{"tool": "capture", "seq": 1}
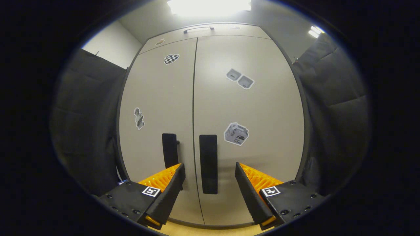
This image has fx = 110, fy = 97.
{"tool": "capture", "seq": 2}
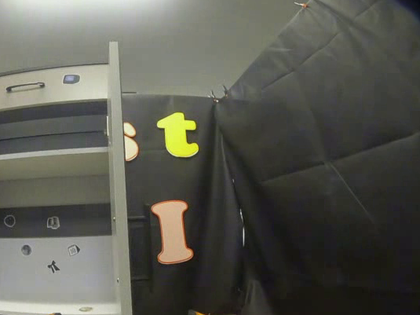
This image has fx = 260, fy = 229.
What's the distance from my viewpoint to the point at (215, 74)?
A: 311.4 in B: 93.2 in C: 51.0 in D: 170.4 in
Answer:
C
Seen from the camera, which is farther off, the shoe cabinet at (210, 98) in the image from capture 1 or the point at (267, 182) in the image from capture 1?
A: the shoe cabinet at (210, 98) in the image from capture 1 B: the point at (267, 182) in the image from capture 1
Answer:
A
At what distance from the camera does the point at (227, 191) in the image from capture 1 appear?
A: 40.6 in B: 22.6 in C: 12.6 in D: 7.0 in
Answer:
D
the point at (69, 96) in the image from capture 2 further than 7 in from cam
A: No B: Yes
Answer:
B
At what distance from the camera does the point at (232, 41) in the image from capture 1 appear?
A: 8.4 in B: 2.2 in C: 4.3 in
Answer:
A
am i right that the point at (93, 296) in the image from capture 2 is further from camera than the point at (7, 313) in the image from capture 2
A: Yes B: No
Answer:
A
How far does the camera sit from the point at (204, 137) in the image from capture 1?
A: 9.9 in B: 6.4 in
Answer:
B
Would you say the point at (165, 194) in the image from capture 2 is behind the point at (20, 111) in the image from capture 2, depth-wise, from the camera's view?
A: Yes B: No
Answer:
A
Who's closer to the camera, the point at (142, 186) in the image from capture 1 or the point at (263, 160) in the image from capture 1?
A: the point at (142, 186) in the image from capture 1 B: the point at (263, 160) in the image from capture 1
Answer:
A
